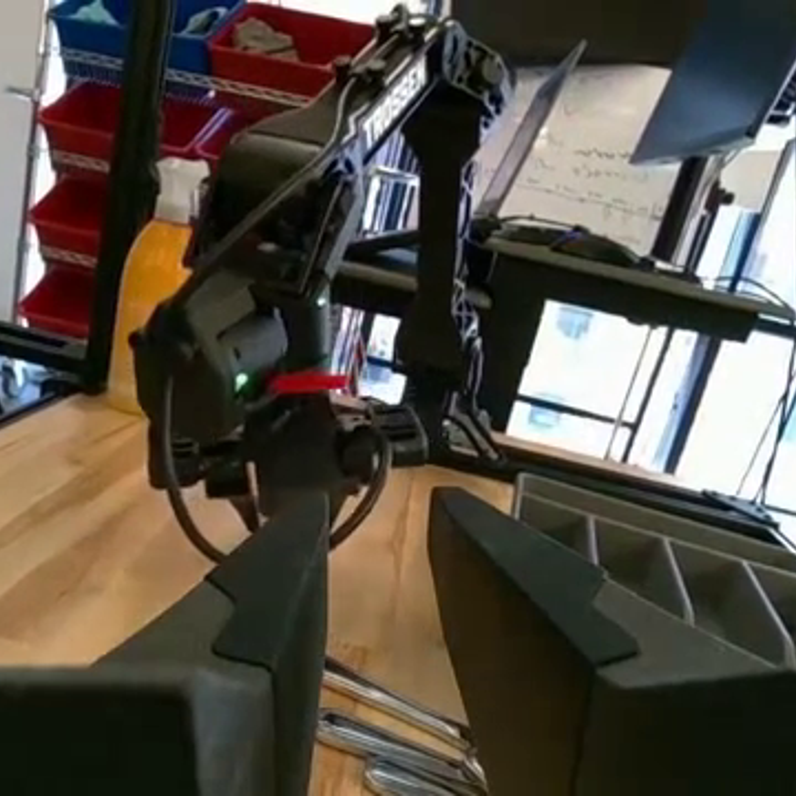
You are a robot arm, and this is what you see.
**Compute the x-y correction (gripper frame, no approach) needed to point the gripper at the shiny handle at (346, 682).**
The in-plane displacement from the gripper axis to the shiny handle at (346, 682) amounts to 4 mm to the right and 221 mm down.

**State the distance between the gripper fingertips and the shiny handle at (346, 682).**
Measured at the fingertips, my distance to the shiny handle at (346, 682) is 306 mm.

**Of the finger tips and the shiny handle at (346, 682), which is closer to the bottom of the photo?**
The shiny handle at (346, 682) is closer to the bottom edge than the finger tips.

